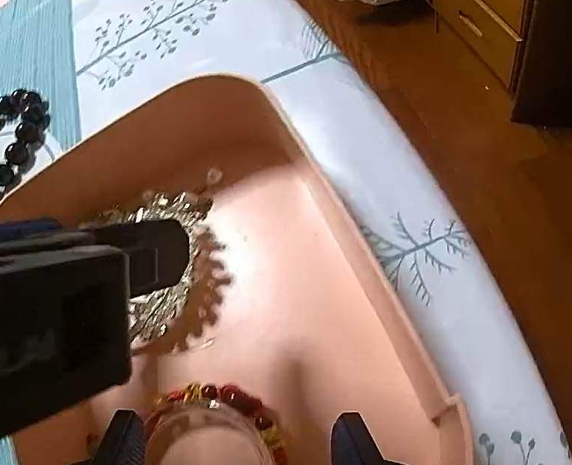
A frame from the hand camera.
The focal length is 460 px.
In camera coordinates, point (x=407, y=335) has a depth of 4 in.
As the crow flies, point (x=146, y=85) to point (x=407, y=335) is 8 in.
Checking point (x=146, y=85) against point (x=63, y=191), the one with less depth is point (x=63, y=191).
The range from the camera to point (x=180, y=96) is 7 in.
